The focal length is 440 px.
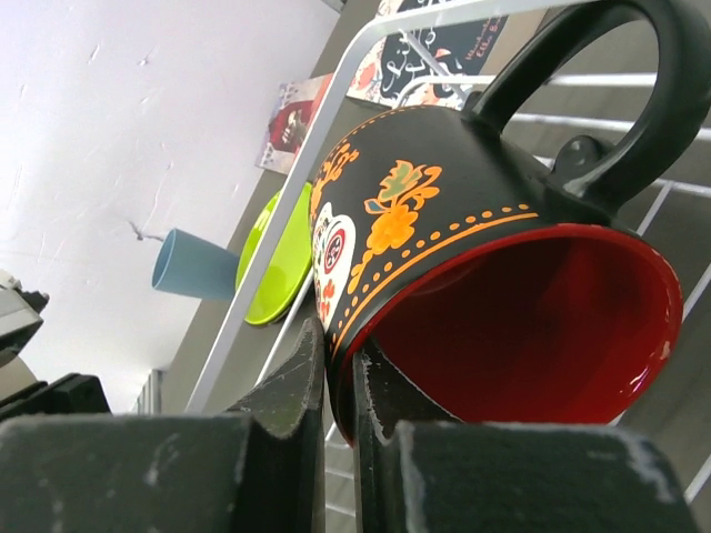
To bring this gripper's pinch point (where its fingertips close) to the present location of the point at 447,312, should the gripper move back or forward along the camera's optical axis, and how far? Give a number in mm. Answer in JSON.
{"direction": "forward", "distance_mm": 37}

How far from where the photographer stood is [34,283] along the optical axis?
684 millimetres

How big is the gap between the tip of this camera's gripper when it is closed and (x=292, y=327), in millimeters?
282

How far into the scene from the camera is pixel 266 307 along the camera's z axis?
435 millimetres

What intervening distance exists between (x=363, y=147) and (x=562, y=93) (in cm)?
16.3

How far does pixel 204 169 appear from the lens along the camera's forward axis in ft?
2.289

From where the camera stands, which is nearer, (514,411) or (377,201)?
(377,201)

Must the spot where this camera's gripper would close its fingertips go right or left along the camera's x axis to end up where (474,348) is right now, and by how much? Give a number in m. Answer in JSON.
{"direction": "right", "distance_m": 0.052}

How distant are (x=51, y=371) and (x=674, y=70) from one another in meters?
0.936

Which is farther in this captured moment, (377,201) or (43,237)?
(43,237)

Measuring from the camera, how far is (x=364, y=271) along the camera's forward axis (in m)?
0.117

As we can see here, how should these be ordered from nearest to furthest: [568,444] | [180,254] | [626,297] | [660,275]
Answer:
1. [568,444]
2. [660,275]
3. [626,297]
4. [180,254]

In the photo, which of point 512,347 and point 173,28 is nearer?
point 512,347

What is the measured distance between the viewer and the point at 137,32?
57.8 centimetres

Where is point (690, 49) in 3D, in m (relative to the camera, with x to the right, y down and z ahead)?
(0.073, -0.048, 0.094)

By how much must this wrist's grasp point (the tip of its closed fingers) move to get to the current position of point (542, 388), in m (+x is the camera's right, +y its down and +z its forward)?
(0.072, 0.023, 0.010)

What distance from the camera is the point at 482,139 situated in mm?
130

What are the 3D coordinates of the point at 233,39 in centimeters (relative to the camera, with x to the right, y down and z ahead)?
(-17.6, -33.4, 62.4)

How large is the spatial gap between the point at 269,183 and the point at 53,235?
1.158 ft

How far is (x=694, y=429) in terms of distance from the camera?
15.3 cm

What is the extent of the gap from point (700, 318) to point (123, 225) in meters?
0.738

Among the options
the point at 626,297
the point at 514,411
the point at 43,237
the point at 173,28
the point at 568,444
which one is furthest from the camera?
the point at 43,237

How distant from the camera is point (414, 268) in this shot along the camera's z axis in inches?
4.12

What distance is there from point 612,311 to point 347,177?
9.7cm

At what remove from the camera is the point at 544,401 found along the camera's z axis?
0.157 m

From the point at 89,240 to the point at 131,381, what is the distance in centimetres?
30.5

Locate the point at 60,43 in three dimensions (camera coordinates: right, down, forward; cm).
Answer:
(-38.1, -29.2, 55.5)
